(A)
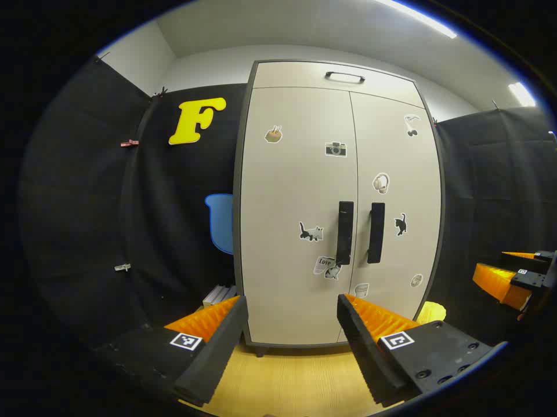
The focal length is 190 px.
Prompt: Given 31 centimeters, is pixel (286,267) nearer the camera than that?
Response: No.

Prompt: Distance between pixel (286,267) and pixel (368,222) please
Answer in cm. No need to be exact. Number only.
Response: 22

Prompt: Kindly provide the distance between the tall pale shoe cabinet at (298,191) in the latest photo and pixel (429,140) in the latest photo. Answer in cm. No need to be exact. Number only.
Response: 41

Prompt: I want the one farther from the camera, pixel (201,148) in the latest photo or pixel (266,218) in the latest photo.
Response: pixel (201,148) in the latest photo

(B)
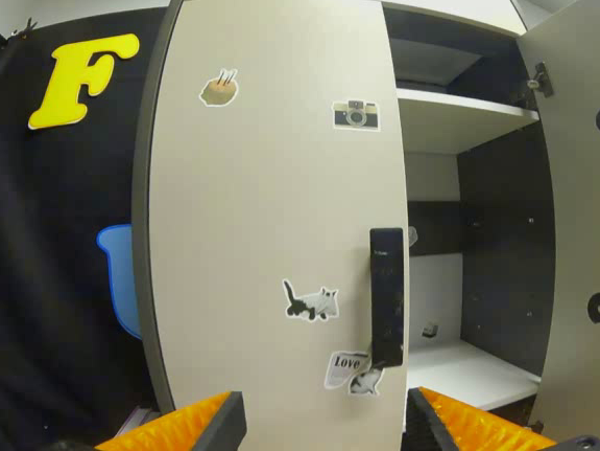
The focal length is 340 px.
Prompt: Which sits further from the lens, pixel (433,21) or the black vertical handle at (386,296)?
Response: pixel (433,21)

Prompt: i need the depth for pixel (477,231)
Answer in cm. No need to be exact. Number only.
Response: 58

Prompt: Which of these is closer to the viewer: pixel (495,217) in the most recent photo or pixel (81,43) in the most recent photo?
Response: pixel (495,217) in the most recent photo

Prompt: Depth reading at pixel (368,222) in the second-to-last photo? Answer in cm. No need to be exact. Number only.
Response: 38

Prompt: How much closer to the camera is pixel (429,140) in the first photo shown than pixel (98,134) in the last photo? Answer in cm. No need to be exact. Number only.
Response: 32

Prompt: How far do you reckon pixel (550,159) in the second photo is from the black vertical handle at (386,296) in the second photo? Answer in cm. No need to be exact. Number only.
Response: 33

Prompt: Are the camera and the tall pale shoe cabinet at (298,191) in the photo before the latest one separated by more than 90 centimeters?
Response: No.

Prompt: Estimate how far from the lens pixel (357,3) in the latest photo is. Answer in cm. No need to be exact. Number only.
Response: 34

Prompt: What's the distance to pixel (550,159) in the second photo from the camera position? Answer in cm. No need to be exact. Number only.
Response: 36

